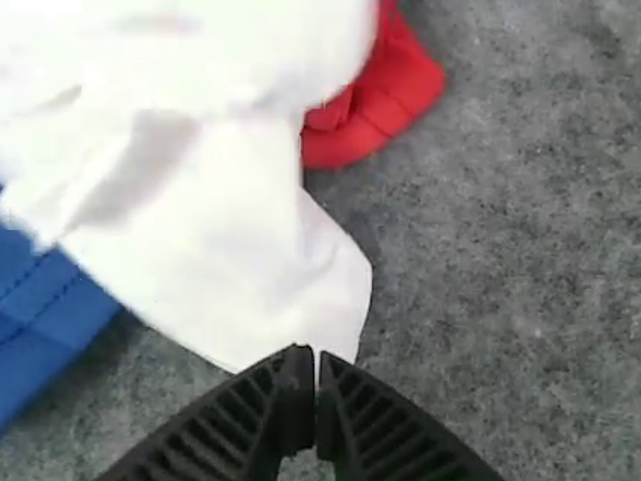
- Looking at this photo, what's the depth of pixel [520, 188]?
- About 15.3cm.
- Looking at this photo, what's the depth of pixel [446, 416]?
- About 14.3cm.
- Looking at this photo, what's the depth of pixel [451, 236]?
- About 15.1cm.
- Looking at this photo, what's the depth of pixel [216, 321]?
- About 13.6cm.
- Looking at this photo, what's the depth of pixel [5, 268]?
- About 13.0cm.
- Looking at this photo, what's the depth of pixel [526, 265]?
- About 15.0cm.
